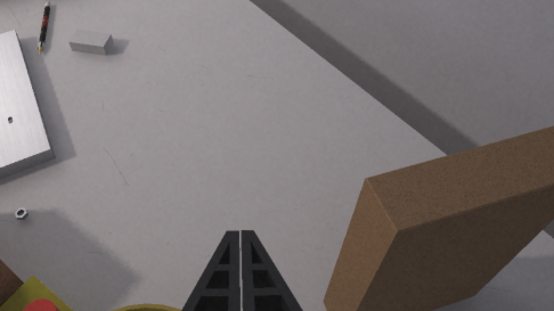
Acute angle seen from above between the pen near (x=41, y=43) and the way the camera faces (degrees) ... 16
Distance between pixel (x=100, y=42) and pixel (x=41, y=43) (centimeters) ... 7.9
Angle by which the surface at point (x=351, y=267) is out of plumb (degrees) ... 0
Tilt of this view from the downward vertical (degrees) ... 36
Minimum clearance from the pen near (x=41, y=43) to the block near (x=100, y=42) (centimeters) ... 3.5
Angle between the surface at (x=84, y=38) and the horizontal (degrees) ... 2
